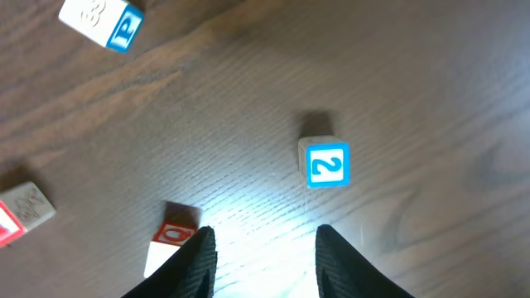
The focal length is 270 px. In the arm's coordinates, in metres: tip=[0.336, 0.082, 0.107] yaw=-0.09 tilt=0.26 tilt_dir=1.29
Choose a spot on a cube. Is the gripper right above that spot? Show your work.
Cube: at (174, 234)
Spot straight below the gripper: (255, 166)
Gap right in the picture ~ -0.062 m
Gap up in the picture ~ -0.050 m
Picture right, in the arm's axes = (cos(yaw), sin(yaw)) = (cos(-0.09), sin(-0.09)) = (0.996, -0.090)
Picture up, in the arm's axes = (-sin(yaw), cos(yaw)) = (0.090, 0.996)
Move = gap right * picture right + gap up * picture up = -0.062 * (0.996, -0.090) + (-0.050) * (0.090, 0.996) = (-0.066, -0.044) m
Goal = tip + move = (0.336, 0.082) + (-0.066, -0.044) = (0.270, 0.038) m
Length of the move = sqrt((-0.066)**2 + (-0.044)**2) = 0.079 m
Lined up (within 0.02 m)? 0.079 >= 0.02, so no
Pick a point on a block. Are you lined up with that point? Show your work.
Block: at (108, 20)
Spot straight below the gripper: (255, 166)
Gap right in the picture ~ -0.088 m
Gap up in the picture ~ 0.097 m
Picture right, in the arm's axes = (cos(yaw), sin(yaw)) = (cos(-0.09), sin(-0.09)) = (0.996, -0.090)
Picture up, in the arm's axes = (-sin(yaw), cos(yaw)) = (0.090, 0.996)
Move = gap right * picture right + gap up * picture up = -0.088 * (0.996, -0.090) + 0.097 * (0.090, 0.996) = (-0.079, 0.105) m
Goal = tip + move = (0.336, 0.082) + (-0.079, 0.105) = (0.257, 0.187) m
Length of the move = sqrt((-0.079)**2 + 0.105**2) = 0.131 m
Lined up (within 0.02 m)? 0.131 >= 0.02, so no
